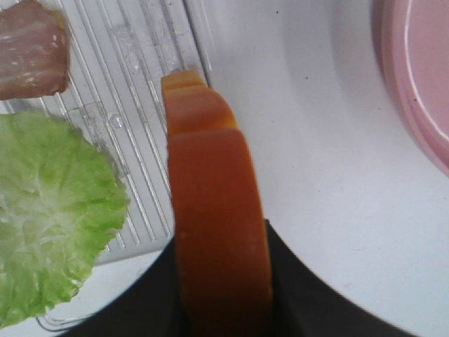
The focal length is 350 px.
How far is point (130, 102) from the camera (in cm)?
20.9
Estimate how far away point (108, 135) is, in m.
0.216
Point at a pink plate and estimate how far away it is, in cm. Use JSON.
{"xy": [415, 24], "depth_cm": 18.3}
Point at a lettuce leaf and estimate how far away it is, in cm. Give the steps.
Pixel: (64, 201)
Endpoints: (63, 121), (63, 301)
Apparent size = 301 - 121 = 180 px
Real size ~ 10.9 cm
Distance = focal length * real size / apparent size = 350 * 10.9 / 180 = 21.2 cm
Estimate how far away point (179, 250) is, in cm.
7.2
